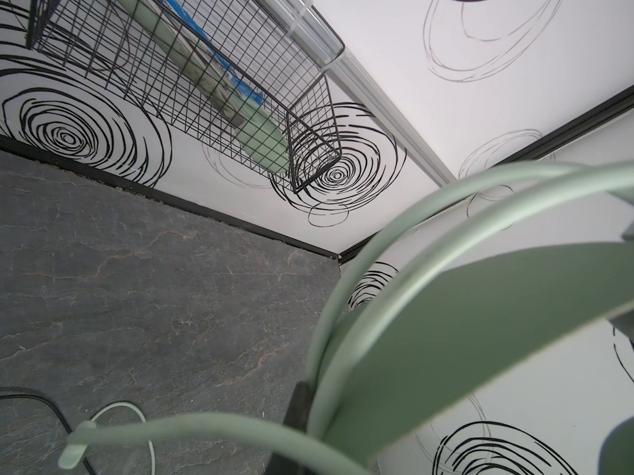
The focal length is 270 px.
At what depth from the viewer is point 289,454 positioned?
0.06 m

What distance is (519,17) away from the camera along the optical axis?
0.40 m

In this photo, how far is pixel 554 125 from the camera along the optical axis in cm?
59.8

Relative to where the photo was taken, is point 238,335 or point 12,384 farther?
point 238,335

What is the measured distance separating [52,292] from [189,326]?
194 millimetres

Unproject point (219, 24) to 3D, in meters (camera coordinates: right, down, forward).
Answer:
(-0.123, -0.250, 0.337)

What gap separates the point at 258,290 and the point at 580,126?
2.611ft

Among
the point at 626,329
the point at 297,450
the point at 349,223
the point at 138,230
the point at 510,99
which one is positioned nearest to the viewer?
the point at 297,450

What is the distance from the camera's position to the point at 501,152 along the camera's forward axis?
645 mm

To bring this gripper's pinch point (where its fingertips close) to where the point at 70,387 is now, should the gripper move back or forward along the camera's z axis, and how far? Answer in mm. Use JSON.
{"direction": "forward", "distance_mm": 249}

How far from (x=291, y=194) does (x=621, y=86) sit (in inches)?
27.88

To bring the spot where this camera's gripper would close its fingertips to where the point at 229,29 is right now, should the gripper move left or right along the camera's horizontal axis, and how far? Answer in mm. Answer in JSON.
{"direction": "left", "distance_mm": 111}

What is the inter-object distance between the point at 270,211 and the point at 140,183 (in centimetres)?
29.3

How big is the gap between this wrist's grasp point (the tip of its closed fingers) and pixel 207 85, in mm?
243

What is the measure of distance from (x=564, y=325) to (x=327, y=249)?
0.87 metres

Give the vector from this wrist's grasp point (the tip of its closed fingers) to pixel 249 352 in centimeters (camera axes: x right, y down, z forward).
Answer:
(-13.8, 16.9, 44.6)

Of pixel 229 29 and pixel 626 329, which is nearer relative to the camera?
pixel 626 329

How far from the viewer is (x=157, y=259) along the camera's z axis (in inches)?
19.33

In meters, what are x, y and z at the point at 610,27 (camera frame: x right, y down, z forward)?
(0.471, -0.315, 0.432)

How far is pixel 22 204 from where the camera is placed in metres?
0.39

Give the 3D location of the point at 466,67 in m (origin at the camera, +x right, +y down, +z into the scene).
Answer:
(0.254, -0.269, 0.453)

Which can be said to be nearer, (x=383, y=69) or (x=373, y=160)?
(x=383, y=69)

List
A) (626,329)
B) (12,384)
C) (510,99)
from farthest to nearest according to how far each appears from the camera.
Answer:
1. (510,99)
2. (12,384)
3. (626,329)

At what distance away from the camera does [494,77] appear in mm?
476

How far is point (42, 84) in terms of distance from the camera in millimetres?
388

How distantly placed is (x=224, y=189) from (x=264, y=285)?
0.758 ft

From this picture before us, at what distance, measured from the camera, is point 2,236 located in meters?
0.36
